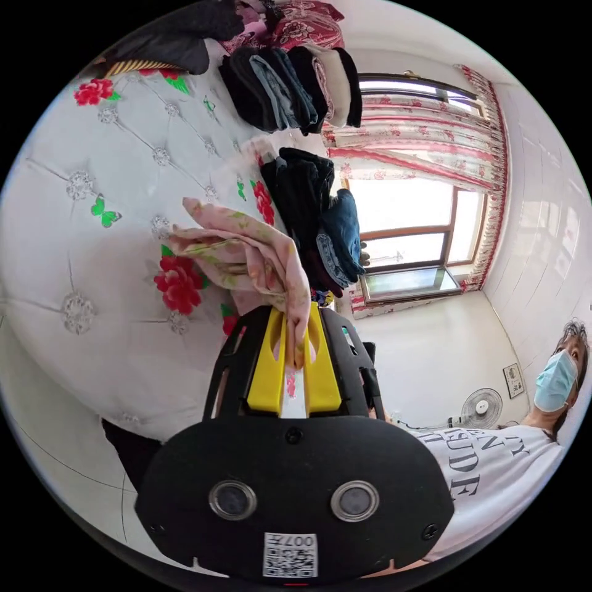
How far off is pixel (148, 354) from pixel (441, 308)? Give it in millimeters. That's roughly 2940 millimeters.
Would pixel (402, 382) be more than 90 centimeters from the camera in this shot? Yes
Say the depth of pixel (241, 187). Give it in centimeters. Roughly 34.3 centimeters.
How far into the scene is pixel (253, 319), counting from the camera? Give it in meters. Depth: 0.102 meters.
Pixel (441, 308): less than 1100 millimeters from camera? No
